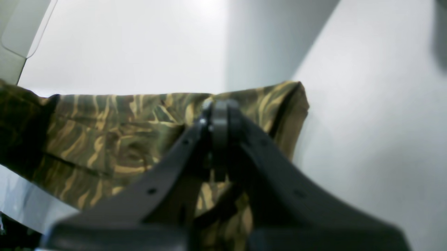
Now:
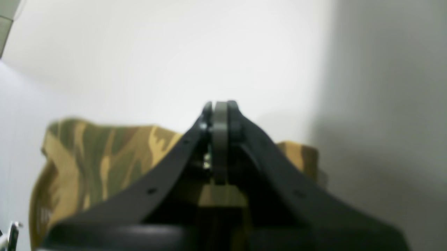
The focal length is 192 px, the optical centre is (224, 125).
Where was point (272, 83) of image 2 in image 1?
[209, 30]
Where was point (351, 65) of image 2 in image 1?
[237, 15]
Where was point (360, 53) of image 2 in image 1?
[239, 9]
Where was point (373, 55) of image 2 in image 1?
[244, 9]
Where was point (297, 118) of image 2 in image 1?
[220, 39]
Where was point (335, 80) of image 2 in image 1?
[232, 21]
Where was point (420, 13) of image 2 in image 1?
out of view
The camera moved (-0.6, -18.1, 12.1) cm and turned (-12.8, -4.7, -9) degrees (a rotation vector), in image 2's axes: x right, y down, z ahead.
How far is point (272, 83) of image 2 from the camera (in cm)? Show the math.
Same point in image 1: (209, 30)
Lens distortion: small
Without the rotation = (209, 30) rotated by (12.8, 4.7, 9) degrees = (245, -31)
Shift in y = -31 - 83 = -114 px
Pixels from centre = -31 - 125 = -156 px
Depth = (focal length * move down - pixels from centre * move ahead) / shift = (192 * (-18.1) - (-156) * 12.1) / (-114) = (-3475.2 - (-1887.6)) / (-114) = -1587.6 / (-114) = 13.9 cm
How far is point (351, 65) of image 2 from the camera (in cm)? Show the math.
Same point in image 1: (237, 15)
Lens distortion: small
Without the rotation = (237, 15) rotated by (12.8, 4.7, 9) degrees = (281, -48)
Shift in y = -48 - 65 = -113 px
Pixels from centre = -48 - 125 = -173 px
Depth = (focal length * move down - pixels from centre * move ahead) / shift = (192 * (-18.1) - (-173) * 12.1) / (-113) = (-3475.2 - (-2093.3)) / (-113) = -1381.9 / (-113) = 12.2 cm
